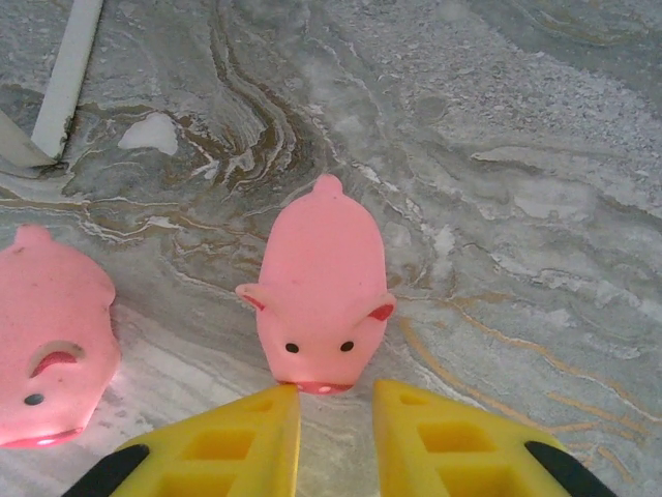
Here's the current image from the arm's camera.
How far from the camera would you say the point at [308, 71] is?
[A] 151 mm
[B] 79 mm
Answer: A
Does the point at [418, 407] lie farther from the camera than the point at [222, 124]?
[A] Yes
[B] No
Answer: B
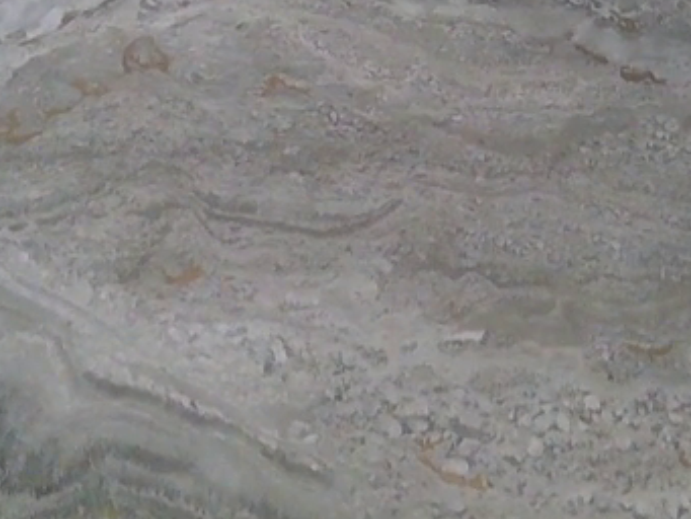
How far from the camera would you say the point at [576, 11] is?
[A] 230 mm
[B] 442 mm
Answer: A
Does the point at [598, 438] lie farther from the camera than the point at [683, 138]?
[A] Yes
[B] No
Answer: B
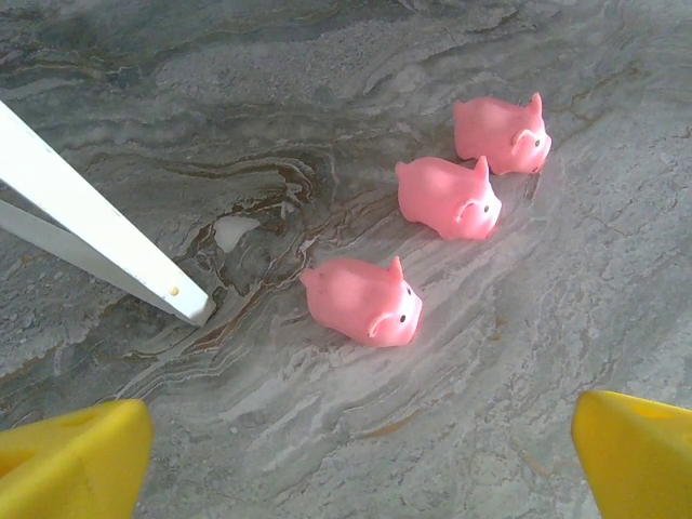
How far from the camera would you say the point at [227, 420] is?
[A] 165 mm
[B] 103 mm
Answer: A
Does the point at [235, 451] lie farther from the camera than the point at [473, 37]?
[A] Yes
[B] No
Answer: B
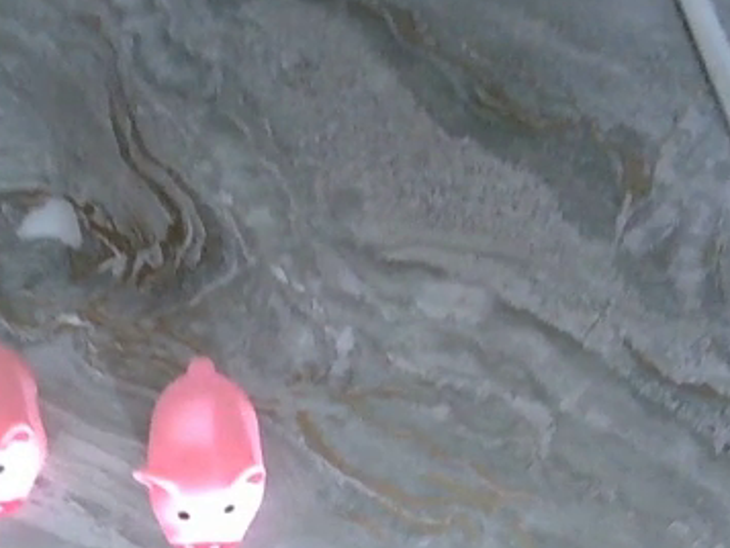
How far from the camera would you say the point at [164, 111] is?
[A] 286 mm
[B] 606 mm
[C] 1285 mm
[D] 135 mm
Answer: A
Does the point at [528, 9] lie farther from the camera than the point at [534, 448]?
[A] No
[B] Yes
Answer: B
